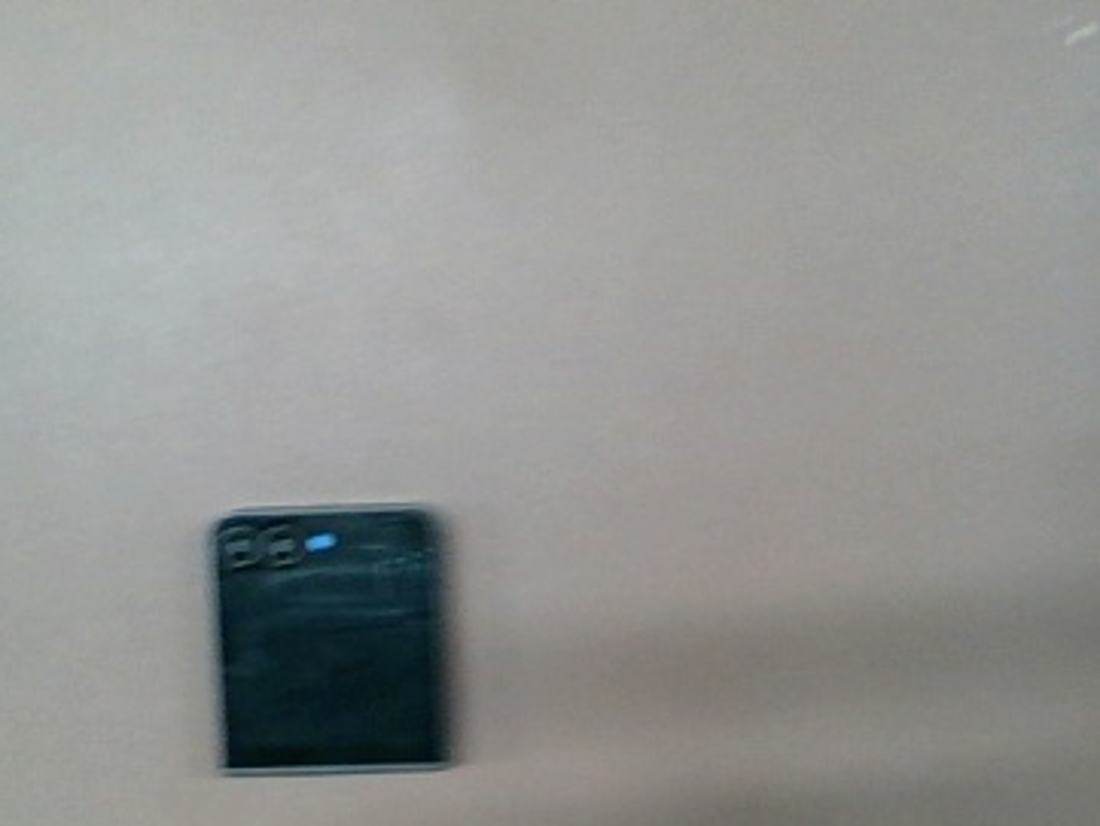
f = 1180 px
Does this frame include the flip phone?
yep
